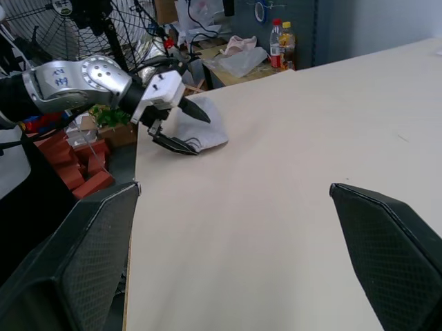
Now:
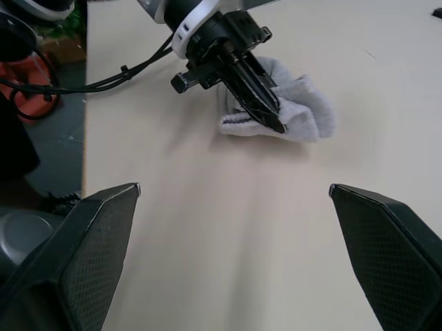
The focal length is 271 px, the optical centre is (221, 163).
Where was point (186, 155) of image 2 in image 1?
[221, 244]
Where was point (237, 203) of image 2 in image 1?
[272, 299]
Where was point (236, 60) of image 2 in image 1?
moved
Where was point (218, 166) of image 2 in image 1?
[252, 256]
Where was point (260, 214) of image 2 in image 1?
[295, 312]
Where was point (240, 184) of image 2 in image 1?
[274, 277]
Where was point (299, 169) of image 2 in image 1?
[334, 260]
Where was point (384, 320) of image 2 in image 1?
on the gripper
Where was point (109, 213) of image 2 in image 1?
on the gripper
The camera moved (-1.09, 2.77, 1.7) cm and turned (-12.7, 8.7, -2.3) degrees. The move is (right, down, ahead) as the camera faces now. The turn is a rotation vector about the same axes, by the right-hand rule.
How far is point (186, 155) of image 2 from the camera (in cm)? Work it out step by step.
Match in image 1: (221, 244)
Lens distortion: small
With the camera's turn undone = (221, 244) rotated by (12.7, -8.7, 2.3) degrees = (178, 181)
Disparity in y = 181 - 155 = 26 px
Pixels from centre = 181 - 163 = 18 px
Depth = (focal length * move down - pixels from centre * move ahead) / disparity = (271 * 2.77 - 18 * 1.7) / 26 = (750.67 - 30.6) / 26 = 720.07 / 26 = 27.7 cm
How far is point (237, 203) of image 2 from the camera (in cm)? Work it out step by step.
Match in image 1: (272, 299)
Lens distortion: small
With the camera's turn undone = (272, 299) rotated by (12.7, -8.7, 2.3) degrees = (224, 230)
Disparity in y = 230 - 203 = 27 px
Pixels from centre = 230 - 163 = 67 px
Depth = (focal length * move down - pixels from centre * move ahead) / disparity = (271 * 2.77 - 67 * 1.7) / 27 = (750.67 - 113.9) / 27 = 636.77 / 27 = 23.6 cm
